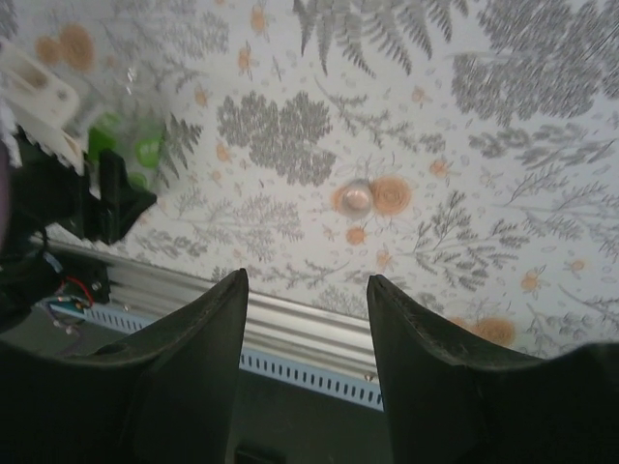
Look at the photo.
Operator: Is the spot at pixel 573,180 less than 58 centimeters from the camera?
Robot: Yes
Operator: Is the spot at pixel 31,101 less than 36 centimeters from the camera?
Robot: Yes
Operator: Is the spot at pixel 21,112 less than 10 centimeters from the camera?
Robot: No
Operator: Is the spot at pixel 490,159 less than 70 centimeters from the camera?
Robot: Yes
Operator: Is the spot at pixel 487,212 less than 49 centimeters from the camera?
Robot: Yes
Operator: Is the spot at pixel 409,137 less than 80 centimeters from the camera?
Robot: Yes
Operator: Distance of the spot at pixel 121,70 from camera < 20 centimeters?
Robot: No
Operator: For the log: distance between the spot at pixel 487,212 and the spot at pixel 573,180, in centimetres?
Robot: Roughly 7.0 centimeters
